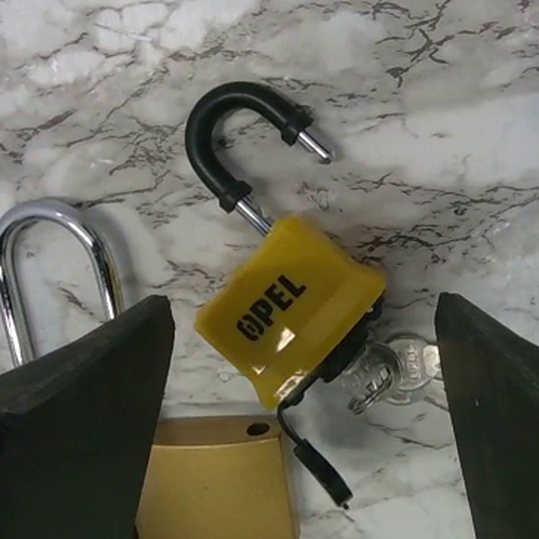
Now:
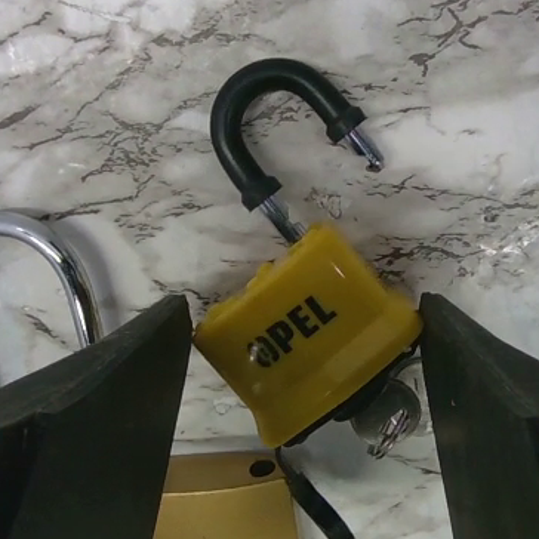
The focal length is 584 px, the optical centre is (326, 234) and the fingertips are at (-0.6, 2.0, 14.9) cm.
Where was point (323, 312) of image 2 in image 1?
[294, 287]
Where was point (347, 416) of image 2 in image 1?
[332, 377]
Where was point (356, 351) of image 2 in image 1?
[326, 317]
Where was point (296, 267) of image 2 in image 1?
[268, 252]
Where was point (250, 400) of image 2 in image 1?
[244, 369]
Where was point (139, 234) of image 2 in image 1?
[157, 221]
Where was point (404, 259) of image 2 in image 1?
[384, 247]
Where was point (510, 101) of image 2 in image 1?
[475, 108]
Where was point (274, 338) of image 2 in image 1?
[257, 314]
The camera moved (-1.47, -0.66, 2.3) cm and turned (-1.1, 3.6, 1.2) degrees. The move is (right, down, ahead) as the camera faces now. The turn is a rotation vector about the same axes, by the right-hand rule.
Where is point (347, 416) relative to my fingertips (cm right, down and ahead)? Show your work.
Same point in image 1: (332, 377)
Lens distortion: small
Corrected for the turn = (332, 377) rotated by (1.1, -3.6, -1.2) degrees = (298, 366)
Disparity in y = 366 - 416 = -50 px
Pixels from centre = 366 - 234 = 132 px
Depth = (focal length * move down - pixels from centre * move ahead) / disparity = (584 * (-0.66) - 132 * 2.3) / (-50) = (-385.44 - 303.6) / (-50) = -689.04 / (-50) = 13.8 cm
Right of the camera = (x - centre x) * depth / focal length = (347 - 326) * 13.8 / 584 = 0.5 cm
Down from the camera = (y - centre y) * depth / focal length = (416 - 234) * 13.8 / 584 = 4.3 cm
Offset = (right, down, depth) - fingertips = (0.5, 4.3, 13.8) - (-0.6, 2.0, 14.9) = (1.1, 2.3, -1.1) cm
Between the fingers? maybe
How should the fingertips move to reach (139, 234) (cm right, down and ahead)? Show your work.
Same point in image 1: (157, 221)
Lens distortion: small
Corrected for the turn = (157, 221) rotated by (1.1, -3.6, -1.2) degrees = (116, 213)
Disparity in x = 116 - 139 = -23 px
Pixels from centre = 116 - 326 = -210 px
Depth = (focal length * move right - pixels from centre * move ahead) / disparity = (584 * (-1.47) - (-210) * 2.3) / (-23) = (-858.48 - (-483)) / (-23) = -375.48 / (-23) = 16.3 cm
Right of the camera = (x - centre x) * depth / focal length = (139 - 326) * 16.3 / 584 = -5.2 cm
Down from the camera = (y - centre y) * depth / focal length = (234 - 234) * 16.3 / 584 = 0.0 cm
Offset = (right, down, depth) - fingertips = (-5.2, 0.0, 16.3) - (-0.6, 2.0, 14.9) = (-4.6, -2.0, 1.4) cm
Between the fingers? no
